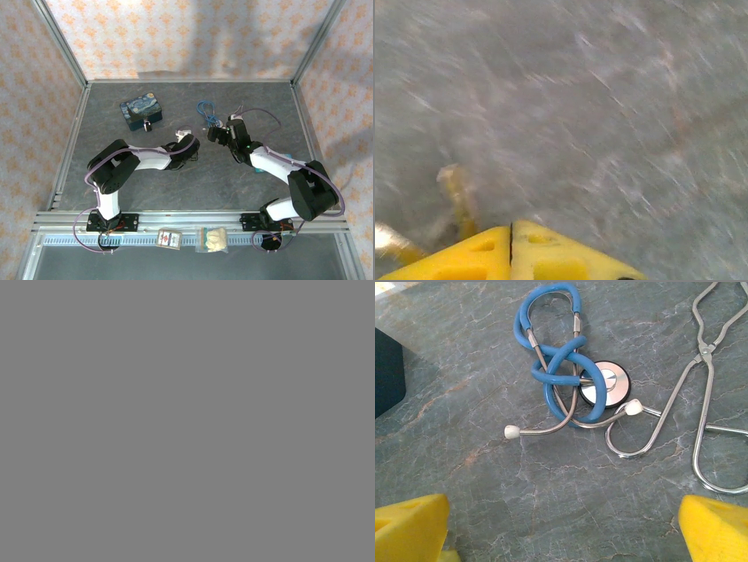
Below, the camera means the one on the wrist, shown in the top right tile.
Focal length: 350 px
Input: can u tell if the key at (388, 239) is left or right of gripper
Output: left
